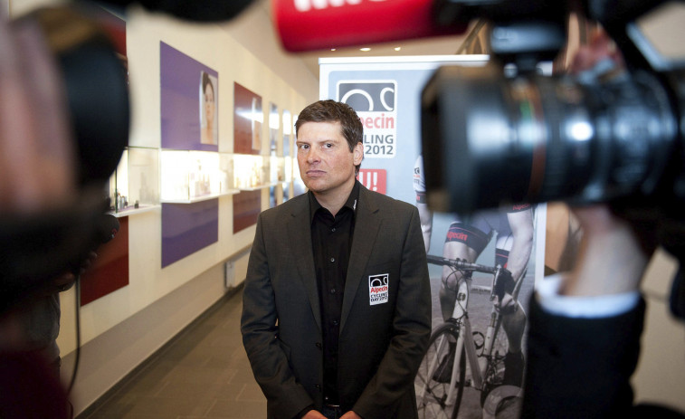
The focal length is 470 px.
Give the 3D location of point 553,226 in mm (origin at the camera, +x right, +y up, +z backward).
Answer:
(1404, -114, -3158)

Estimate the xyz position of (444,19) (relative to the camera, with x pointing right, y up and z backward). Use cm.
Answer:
(11, 20, -50)

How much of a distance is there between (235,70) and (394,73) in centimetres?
322

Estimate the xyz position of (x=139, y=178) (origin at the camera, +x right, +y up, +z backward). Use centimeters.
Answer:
(-134, 20, -314)

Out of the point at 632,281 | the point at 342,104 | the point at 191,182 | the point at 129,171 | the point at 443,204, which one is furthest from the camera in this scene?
the point at 191,182

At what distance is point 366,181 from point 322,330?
1066mm

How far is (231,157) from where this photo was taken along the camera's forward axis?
5.06 metres

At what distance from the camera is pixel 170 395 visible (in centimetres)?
324

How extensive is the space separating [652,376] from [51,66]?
2.12 meters

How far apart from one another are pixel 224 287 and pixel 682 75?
5445 millimetres

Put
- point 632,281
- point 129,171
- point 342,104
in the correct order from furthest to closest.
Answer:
point 129,171
point 342,104
point 632,281

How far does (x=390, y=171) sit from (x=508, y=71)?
1874 millimetres

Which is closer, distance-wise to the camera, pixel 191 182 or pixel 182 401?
pixel 182 401

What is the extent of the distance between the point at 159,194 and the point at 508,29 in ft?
10.7

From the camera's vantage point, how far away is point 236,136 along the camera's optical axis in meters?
5.31

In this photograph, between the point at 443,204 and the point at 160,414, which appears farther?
the point at 160,414

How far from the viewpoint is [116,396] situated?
3.18m

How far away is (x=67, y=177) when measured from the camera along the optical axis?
382 millimetres

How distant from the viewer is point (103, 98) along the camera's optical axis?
16.9 inches

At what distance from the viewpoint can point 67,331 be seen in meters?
2.49

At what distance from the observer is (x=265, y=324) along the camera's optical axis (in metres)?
1.59

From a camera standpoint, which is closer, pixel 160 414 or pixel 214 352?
pixel 160 414

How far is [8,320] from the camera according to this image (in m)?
0.47
